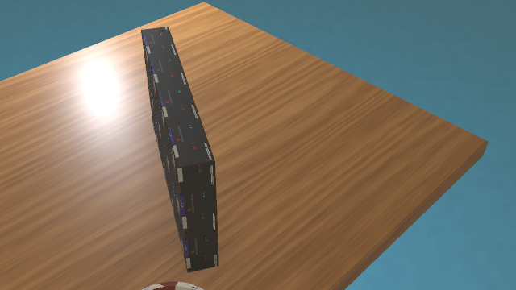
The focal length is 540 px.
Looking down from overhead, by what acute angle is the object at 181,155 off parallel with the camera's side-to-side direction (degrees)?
74 degrees
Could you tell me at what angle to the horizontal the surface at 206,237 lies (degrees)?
90 degrees
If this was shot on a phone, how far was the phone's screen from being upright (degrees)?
40 degrees
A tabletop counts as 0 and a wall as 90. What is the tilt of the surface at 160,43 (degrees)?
0 degrees
